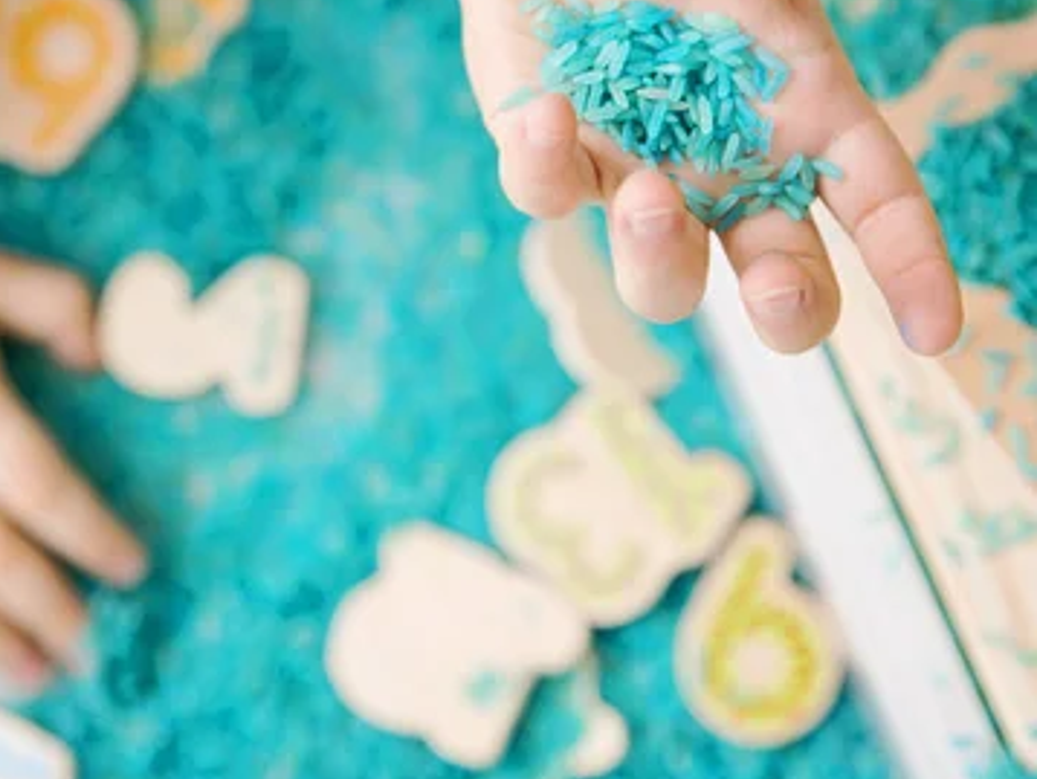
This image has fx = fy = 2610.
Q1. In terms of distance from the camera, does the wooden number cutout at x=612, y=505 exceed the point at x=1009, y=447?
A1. Yes

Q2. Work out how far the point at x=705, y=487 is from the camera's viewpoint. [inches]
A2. Approximately 22.0 inches

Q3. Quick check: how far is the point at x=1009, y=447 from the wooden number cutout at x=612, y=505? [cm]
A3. Approximately 13.0 centimeters

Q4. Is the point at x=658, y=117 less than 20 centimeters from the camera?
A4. No

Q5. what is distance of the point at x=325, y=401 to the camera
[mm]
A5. Approximately 581 millimeters

